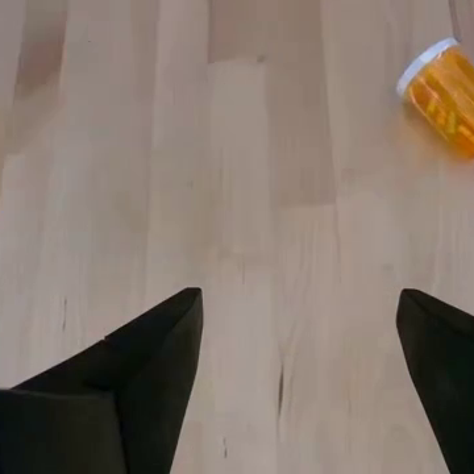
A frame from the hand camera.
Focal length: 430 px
lens-to-white cap at (436, 50) distance: 26.1 cm
gripper advance to level with the orange pill bottle: 18.6 cm
lateral correction for the orange pill bottle: right 10.3 cm
the white cap at (436, 50) height off gripper centerline, wrist view: up 7.7 cm
L/R of the white cap at (436, 50) w.r.t. gripper: right
vertical error from the tool axis to the orange pill bottle, wrist view: up 5.7 cm
